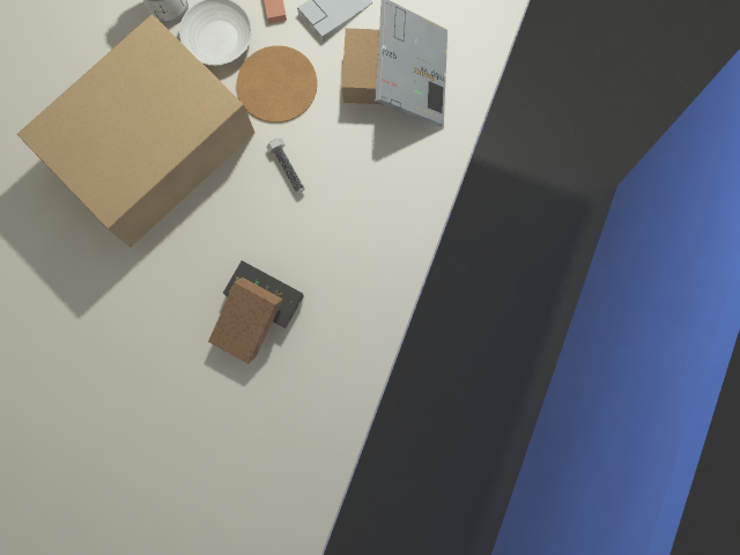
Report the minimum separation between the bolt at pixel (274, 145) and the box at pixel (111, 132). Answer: ~2.5 centimeters.
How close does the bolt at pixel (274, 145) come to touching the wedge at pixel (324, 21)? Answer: ~13.7 centimeters.
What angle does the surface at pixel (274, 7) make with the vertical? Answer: ~90 degrees.
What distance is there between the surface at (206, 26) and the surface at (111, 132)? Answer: ~21.1 centimeters.
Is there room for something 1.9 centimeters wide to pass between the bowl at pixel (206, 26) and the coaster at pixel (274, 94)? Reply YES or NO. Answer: NO.
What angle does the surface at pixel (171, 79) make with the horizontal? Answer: ~0 degrees.
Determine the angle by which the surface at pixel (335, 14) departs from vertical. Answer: ~78 degrees.
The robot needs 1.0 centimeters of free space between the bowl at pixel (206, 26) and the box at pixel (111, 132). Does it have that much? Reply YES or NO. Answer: NO.
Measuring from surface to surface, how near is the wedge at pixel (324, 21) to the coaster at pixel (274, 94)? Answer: ~2.9 centimeters.
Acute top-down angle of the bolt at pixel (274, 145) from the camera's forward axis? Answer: ~25 degrees.
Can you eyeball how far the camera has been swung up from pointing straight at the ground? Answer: ~11 degrees.
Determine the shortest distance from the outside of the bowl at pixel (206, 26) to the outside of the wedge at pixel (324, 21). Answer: ~5.9 centimeters.
